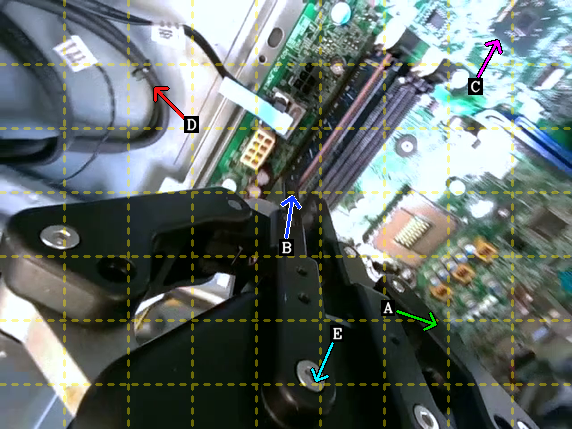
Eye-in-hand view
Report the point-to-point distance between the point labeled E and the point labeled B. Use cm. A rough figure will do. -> 9 cm.
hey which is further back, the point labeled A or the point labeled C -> The point labeled C.
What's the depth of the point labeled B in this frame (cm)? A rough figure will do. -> 14 cm.
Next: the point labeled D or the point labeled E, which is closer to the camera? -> The point labeled E.
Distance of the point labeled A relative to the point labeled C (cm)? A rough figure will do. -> 14 cm.
